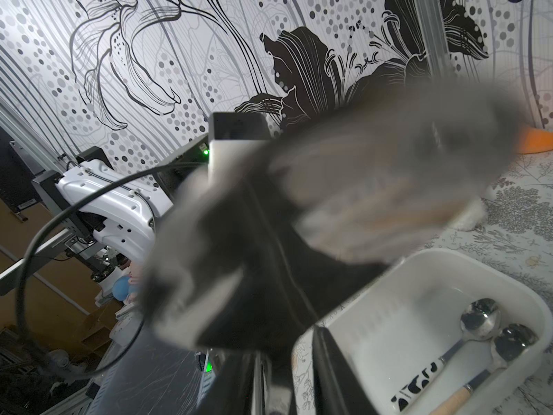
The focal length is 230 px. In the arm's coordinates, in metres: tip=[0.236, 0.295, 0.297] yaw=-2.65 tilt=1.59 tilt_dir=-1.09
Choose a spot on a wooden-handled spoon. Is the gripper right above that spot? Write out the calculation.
Wooden-handled spoon: at (513, 341)
Spot straight below the gripper: below the image
Gap right in the image: about 0.154 m
Gap up in the image: about 0.110 m
Image right, in the arm's axes = (cos(yaw), sin(yaw)) = (cos(-2.65), sin(-2.65)) = (-0.882, -0.472)
Image up, in the arm's axes = (-sin(yaw), cos(yaw)) = (0.472, -0.882)
Move = gap right * image right + gap up * image up = 0.154 * (-0.882, -0.472) + 0.110 * (0.472, -0.882) = (-0.084, -0.170) m
Goal = tip + move = (0.236, 0.295) + (-0.084, -0.170) = (0.152, 0.125) m
Length of the move = sqrt((-0.084)^2 + (-0.170)^2) = 0.190 m
Lined up (within 0.02 m)? 0.190 >= 0.02, so no
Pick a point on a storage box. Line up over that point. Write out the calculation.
Storage box: at (421, 258)
Spot straight below the gripper: below the image
Gap right in the image: about 0.123 m
Gap up in the image: about 0.226 m
Image right, in the arm's axes = (cos(yaw), sin(yaw)) = (cos(-2.65), sin(-2.65)) = (-0.882, -0.472)
Image up, in the arm's axes = (-sin(yaw), cos(yaw)) = (0.472, -0.882)
Move = gap right * image right + gap up * image up = 0.123 * (-0.882, -0.472) + 0.226 * (0.472, -0.882) = (-0.002, -0.257) m
Goal = tip + move = (0.236, 0.295) + (-0.002, -0.257) = (0.234, 0.038) m
Length of the move = sqrt((-0.002)^2 + (-0.257)^2) = 0.257 m
Lined up already (within 0.02 m)? 0.257 >= 0.02, so no
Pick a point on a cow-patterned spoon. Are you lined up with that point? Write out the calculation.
Cow-patterned spoon: at (480, 318)
Spot straight below the gripper: below the image
Gap right in the image: about 0.144 m
Gap up in the image: about 0.143 m
Image right, in the arm's axes = (cos(yaw), sin(yaw)) = (cos(-2.65), sin(-2.65)) = (-0.882, -0.472)
Image up, in the arm's axes = (-sin(yaw), cos(yaw)) = (0.472, -0.882)
Move = gap right * image right + gap up * image up = 0.144 * (-0.882, -0.472) + 0.143 * (0.472, -0.882) = (-0.060, -0.194) m
Goal = tip + move = (0.236, 0.295) + (-0.060, -0.194) = (0.176, 0.101) m
Length of the move = sqrt((-0.060)^2 + (-0.194)^2) = 0.203 m
Lined up (within 0.02 m)? 0.203 >= 0.02, so no
